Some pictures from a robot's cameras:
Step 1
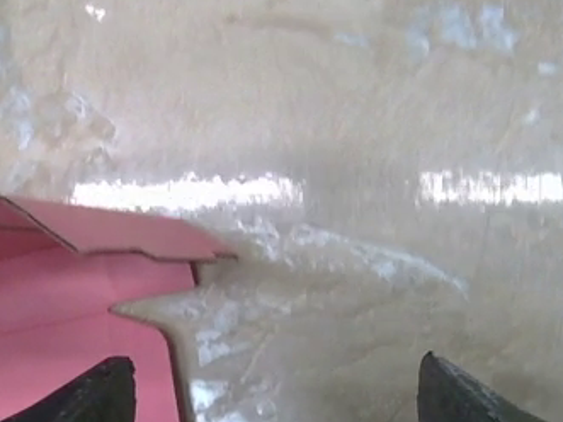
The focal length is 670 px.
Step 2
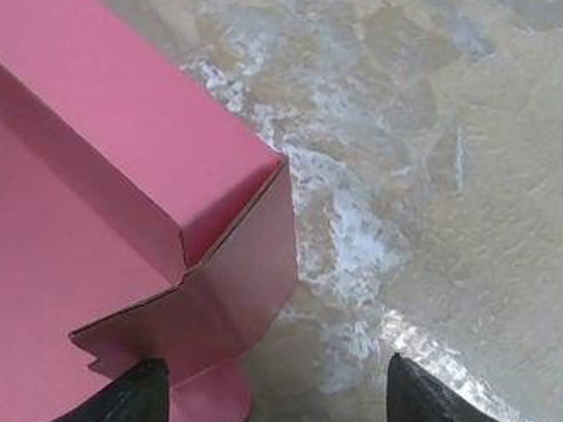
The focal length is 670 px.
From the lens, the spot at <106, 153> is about 12 centimeters away.
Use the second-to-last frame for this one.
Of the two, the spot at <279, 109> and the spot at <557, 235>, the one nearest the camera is the spot at <557, 235>.
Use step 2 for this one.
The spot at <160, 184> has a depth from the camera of 11 centimeters.
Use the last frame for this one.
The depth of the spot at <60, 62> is 13 centimeters.
